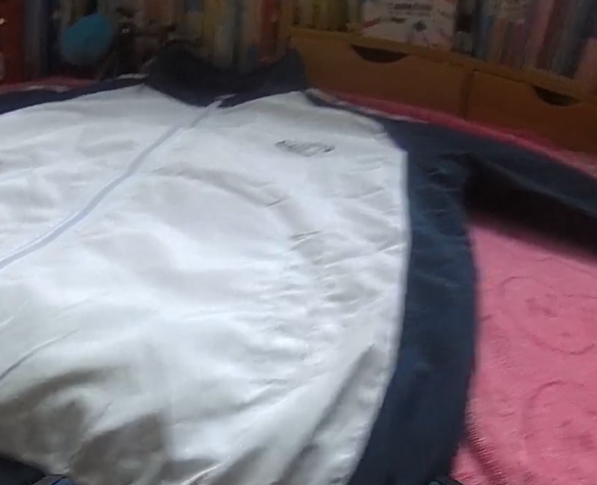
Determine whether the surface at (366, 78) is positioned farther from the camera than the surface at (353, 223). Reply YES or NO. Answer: YES
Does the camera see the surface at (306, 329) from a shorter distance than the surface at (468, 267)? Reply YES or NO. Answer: YES
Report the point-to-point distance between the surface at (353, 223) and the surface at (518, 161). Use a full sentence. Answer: The distance of the surface at (353, 223) from the surface at (518, 161) is about 7.5 in.
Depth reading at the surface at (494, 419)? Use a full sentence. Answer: The range from the camera to the surface at (494, 419) is 8.1 in.
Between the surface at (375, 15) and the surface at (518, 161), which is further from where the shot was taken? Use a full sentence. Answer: Of the two, the surface at (518, 161) and the surface at (375, 15), the farther is the surface at (375, 15).
